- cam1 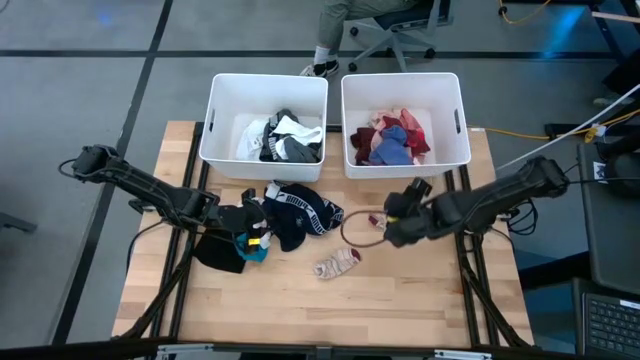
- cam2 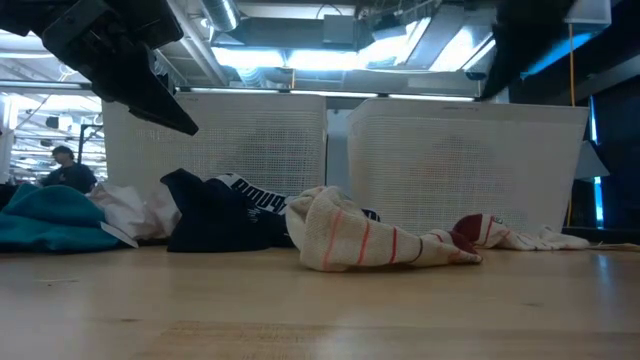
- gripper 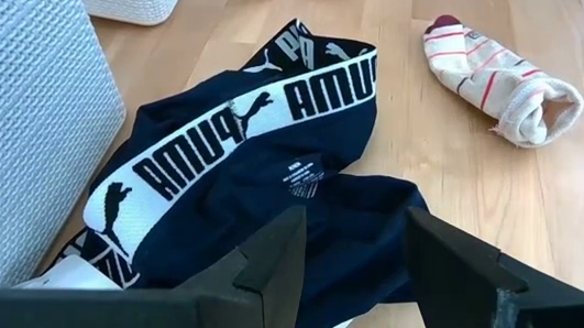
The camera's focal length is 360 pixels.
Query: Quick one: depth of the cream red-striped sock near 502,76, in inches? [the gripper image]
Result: By my estimate, the cream red-striped sock near 502,76 is 9.8 inches from the camera.
